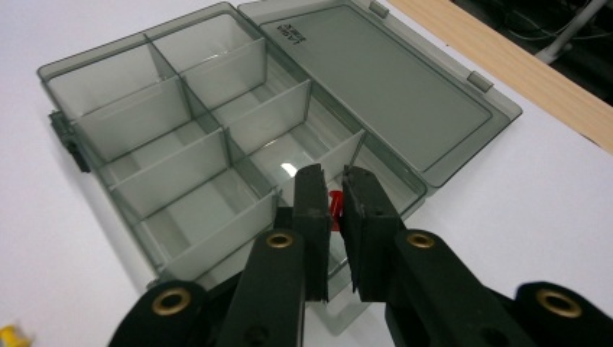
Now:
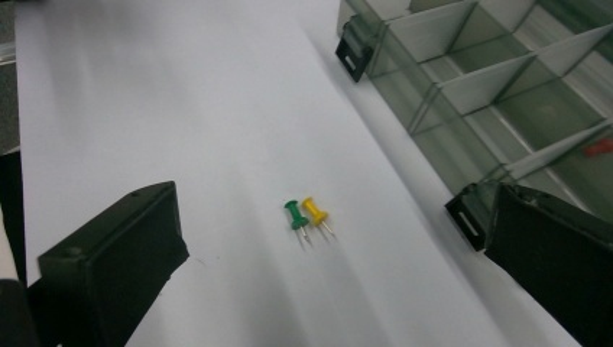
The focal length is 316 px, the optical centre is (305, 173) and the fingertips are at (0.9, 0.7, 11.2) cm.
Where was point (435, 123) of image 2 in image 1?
[132, 219]
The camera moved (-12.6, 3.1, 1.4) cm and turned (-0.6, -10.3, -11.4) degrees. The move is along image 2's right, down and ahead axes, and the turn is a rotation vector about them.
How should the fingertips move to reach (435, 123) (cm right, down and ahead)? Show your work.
Same point in image 1: (132, 219)
Lens distortion: small
Corrected for the turn = (132, 219) rotated by (0.6, 10.3, 11.4) degrees = (195, 185)
Parallax in x = 195 − 435 = -240 px
Pixels from centre = 195 − 305 = -110 px
Depth = (focal length × move right − pixels from centre × move ahead) ÷ parallax = (316 × (-12.6) − (-110) × 1.4) ÷ (-240) = (-3981.6 − (-154)) ÷ (-240) = -3827.6 ÷ (-240) = 15.9 cm
Right of the camera = (x − centre x) × depth ÷ focal length = (435 − 305) × 15.9 ÷ 316 = 6.5 cm
Down from the camera = (y − centre y) × depth ÷ focal length = (123 − 173) × 15.9 ÷ 316 = -2.5 cm
Offset = (right, down, depth) − fingertips = (6.5, -2.5, 15.9) − (0.9, 0.7, 11.2) = (5.6, -3.2, 4.7) cm
Between the fingers? no
